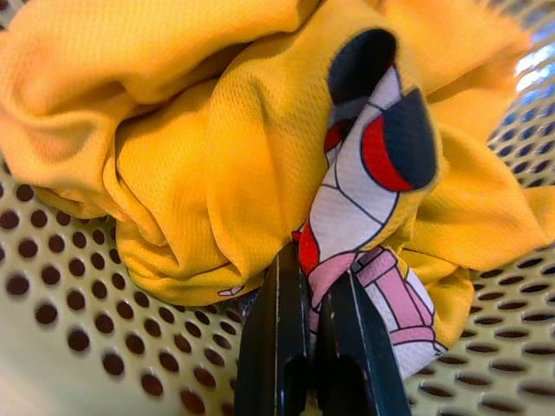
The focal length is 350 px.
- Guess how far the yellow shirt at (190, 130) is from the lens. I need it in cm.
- Close to 9.4 cm.
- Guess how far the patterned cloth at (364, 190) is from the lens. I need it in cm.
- Close to 7.1 cm.
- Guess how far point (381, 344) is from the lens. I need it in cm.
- Close to 6.9 cm.
